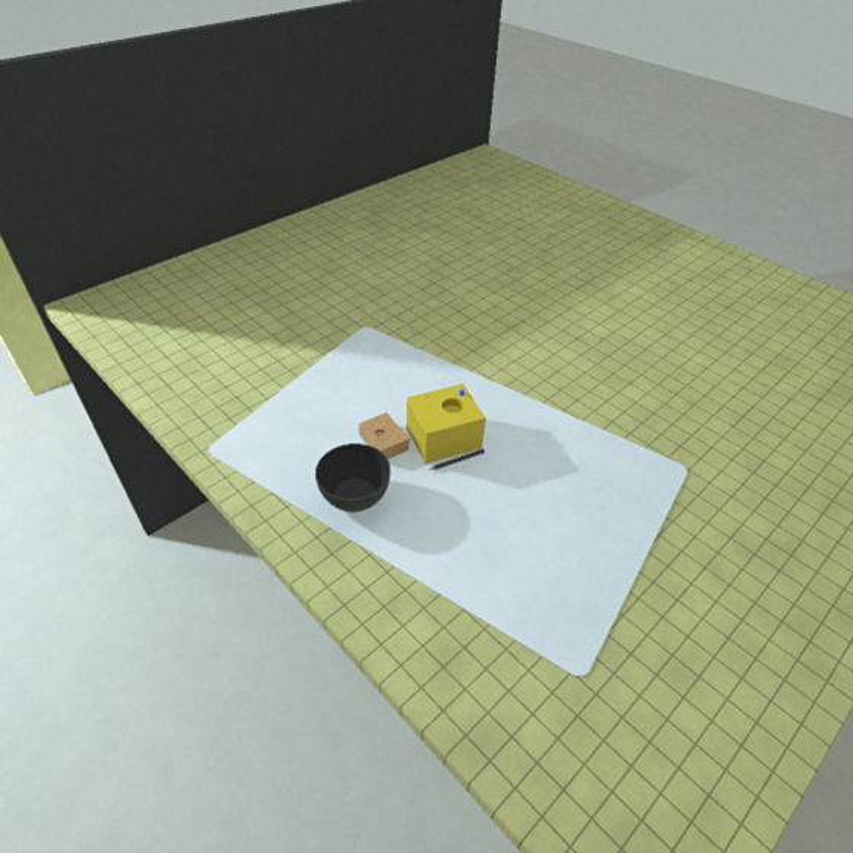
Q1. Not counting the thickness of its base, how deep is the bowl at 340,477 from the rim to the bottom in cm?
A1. 4.9

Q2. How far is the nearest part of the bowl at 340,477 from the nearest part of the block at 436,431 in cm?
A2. 6.4

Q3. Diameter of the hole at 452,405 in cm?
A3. 3.1

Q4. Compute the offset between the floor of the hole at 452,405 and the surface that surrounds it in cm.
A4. 1.4

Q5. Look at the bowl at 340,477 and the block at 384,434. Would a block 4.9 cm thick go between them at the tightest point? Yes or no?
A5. no

